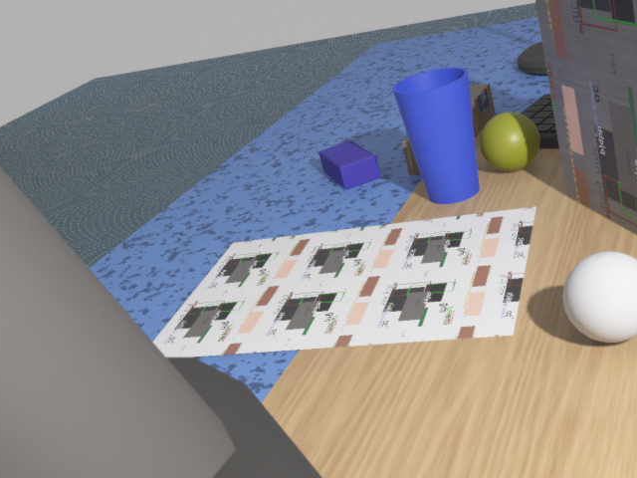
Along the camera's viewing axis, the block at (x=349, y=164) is 0.945 m out.
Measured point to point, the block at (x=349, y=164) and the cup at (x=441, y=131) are 0.158 m apart.
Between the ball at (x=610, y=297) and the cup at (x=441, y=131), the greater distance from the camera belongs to the cup.
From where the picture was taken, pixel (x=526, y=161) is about 0.854 m away.
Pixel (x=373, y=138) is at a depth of 1.092 m.
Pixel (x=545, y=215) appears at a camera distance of 0.766 m.
